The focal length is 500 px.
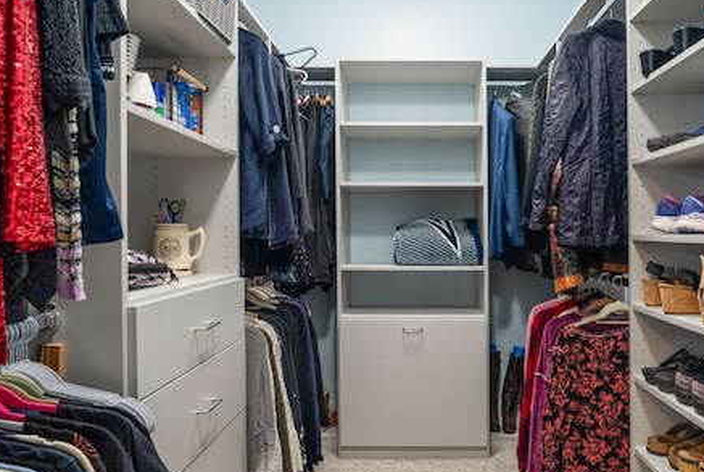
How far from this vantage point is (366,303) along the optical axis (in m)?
2.88

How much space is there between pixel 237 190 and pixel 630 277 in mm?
1300

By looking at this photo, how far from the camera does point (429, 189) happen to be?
9.06 ft

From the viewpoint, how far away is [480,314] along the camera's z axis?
2.46 meters

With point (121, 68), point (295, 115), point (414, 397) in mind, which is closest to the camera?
point (121, 68)

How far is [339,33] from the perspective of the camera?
2.88 m

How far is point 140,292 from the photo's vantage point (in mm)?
1202

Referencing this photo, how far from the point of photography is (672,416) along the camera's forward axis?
59.3 inches

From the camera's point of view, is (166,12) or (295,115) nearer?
(166,12)

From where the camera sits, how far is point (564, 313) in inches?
73.4

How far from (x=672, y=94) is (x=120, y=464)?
5.61ft

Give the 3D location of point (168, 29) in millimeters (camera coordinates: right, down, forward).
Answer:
(-488, -558, 1410)

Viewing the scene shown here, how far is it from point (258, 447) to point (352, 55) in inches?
82.9

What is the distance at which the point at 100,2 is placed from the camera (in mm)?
861

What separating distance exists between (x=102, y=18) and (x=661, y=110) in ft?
4.97

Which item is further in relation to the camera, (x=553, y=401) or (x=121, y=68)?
(x=553, y=401)

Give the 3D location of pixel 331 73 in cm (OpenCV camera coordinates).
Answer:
(-10, -88, 272)

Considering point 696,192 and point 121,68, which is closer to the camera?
point 121,68

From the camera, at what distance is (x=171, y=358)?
117cm

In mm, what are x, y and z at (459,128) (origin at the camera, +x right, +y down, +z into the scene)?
(557, -554, 2496)

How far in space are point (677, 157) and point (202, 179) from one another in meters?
1.43

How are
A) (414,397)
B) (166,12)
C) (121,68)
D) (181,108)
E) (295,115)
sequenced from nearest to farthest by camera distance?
1. (121,68)
2. (166,12)
3. (181,108)
4. (295,115)
5. (414,397)

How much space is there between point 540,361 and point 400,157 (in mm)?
1441
